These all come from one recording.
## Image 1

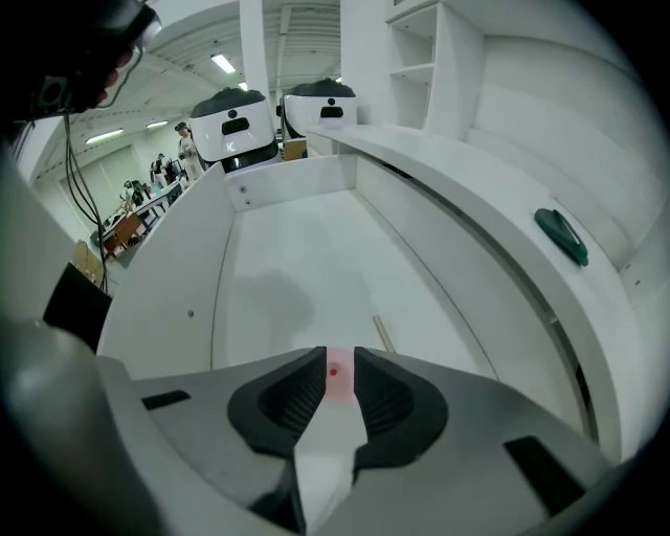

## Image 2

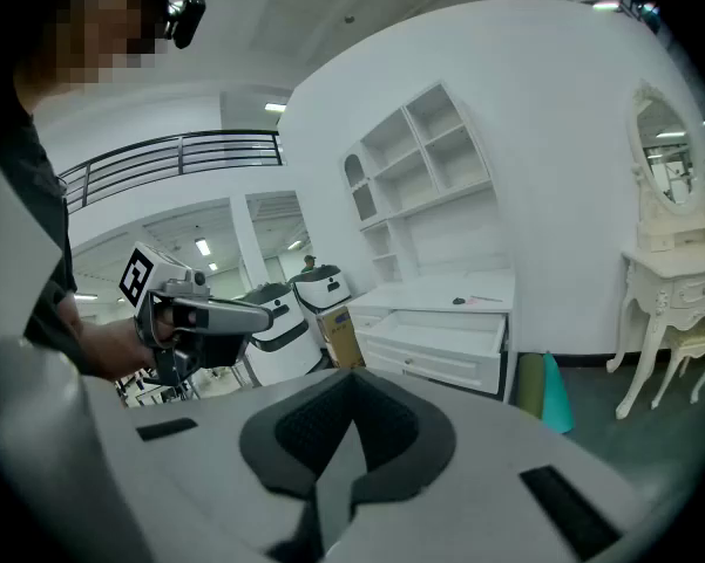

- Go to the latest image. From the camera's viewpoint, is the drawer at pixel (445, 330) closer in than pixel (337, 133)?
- Yes
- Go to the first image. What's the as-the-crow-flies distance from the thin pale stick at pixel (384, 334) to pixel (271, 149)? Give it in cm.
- ~126.9 cm
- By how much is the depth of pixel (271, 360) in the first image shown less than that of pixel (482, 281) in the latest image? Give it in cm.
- 75.6 cm
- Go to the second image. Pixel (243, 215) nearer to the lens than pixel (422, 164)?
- No
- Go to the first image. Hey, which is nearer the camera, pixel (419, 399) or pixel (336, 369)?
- Pixel (419, 399)
